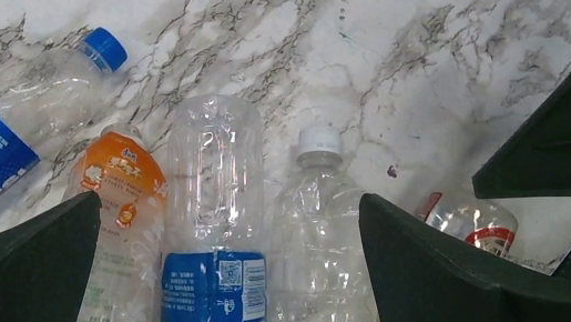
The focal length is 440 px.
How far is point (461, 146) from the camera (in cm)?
35.1
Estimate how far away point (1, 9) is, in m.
0.336
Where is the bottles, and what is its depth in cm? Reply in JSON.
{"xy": [213, 199], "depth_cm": 31.6}
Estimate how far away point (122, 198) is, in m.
0.248
